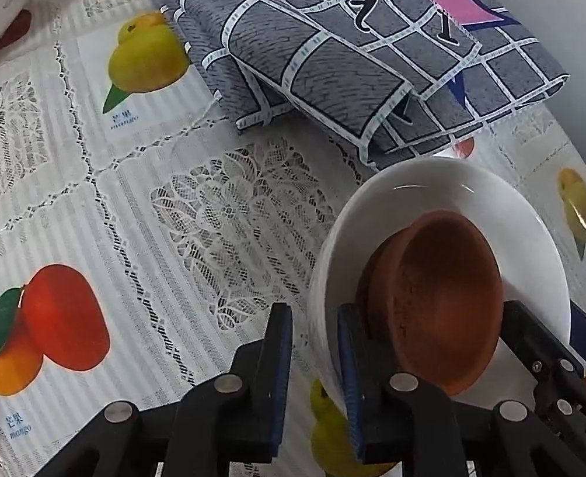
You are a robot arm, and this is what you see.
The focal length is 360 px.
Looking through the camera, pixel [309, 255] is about 0.174 m away.
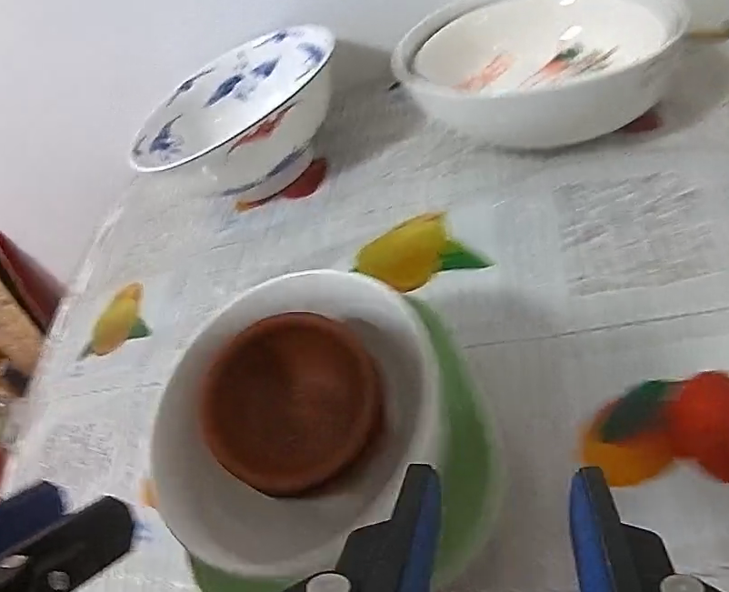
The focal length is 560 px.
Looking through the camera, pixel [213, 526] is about 0.192 m away.
